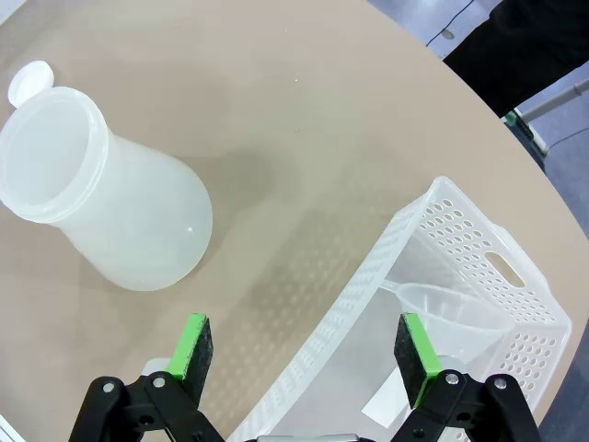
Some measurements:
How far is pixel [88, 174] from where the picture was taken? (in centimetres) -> 9.1 centimetres
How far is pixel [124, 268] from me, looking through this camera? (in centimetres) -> 18.0 centimetres
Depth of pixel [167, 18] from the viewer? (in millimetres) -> 275 millimetres
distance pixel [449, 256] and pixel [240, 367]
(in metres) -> 0.207 metres
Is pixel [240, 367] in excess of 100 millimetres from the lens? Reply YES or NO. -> YES
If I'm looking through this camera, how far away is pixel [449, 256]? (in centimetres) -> 28.5 centimetres
